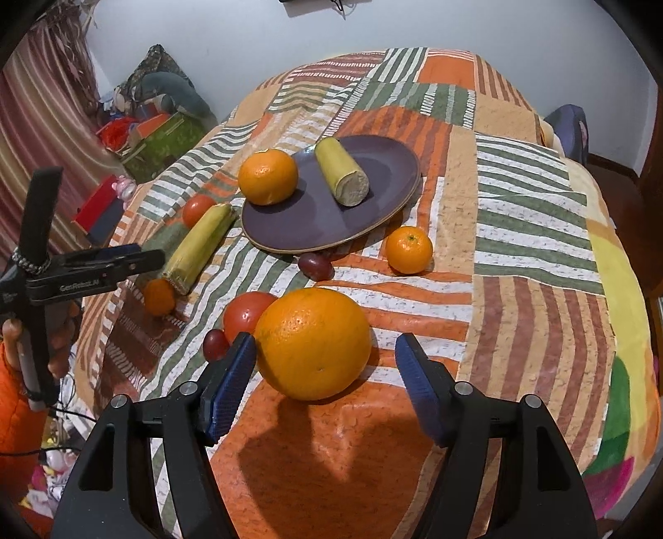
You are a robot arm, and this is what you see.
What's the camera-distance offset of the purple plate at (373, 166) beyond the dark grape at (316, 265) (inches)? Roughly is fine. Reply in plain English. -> The gap is 2 in.
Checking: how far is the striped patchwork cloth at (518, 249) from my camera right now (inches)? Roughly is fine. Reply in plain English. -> About 6 in from the camera.
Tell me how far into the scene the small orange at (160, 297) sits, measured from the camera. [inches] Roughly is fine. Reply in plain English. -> The depth is 8 in.
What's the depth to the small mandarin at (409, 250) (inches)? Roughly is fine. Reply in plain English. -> 6 in, roughly.
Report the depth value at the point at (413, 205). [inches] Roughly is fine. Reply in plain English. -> It's 8 in away.
